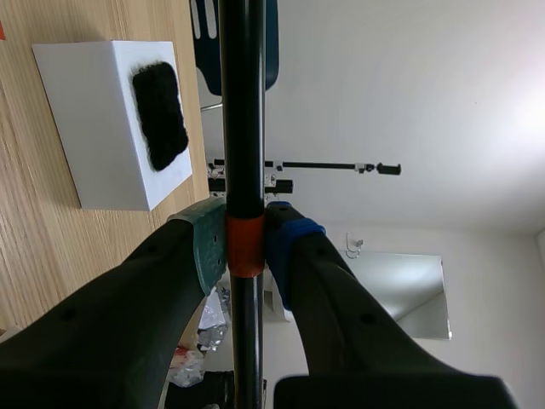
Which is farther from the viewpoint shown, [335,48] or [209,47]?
[335,48]

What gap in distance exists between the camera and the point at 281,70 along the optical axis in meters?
1.438

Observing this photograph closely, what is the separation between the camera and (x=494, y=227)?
8.365ft

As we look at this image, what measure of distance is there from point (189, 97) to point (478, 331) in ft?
8.676

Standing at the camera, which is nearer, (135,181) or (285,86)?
(135,181)

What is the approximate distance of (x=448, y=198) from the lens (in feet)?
7.377

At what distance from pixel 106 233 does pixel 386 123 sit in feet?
5.090

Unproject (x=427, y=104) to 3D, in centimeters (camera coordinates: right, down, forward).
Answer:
(69.3, -45.3, 153.0)

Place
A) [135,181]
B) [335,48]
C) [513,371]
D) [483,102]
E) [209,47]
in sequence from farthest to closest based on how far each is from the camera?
[513,371]
[483,102]
[335,48]
[209,47]
[135,181]

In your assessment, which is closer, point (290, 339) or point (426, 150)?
point (426, 150)

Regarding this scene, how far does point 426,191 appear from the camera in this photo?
2190 millimetres

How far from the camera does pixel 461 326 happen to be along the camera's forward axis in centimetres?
240.1

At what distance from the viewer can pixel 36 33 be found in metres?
0.276

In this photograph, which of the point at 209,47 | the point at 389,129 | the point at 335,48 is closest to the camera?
the point at 209,47

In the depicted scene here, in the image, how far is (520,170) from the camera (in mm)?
1895

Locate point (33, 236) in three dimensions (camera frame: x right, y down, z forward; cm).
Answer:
(-20.8, 2.9, 28.0)

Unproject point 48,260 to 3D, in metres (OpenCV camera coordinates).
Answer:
(-0.207, 0.052, 0.297)

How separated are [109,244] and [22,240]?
0.112 m

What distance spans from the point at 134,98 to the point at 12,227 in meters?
0.142

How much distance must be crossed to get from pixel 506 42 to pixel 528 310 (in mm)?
2028

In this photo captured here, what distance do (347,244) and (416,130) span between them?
132.0 centimetres

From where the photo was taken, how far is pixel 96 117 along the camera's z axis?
0.933ft

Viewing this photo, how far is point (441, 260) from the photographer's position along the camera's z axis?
8.580ft
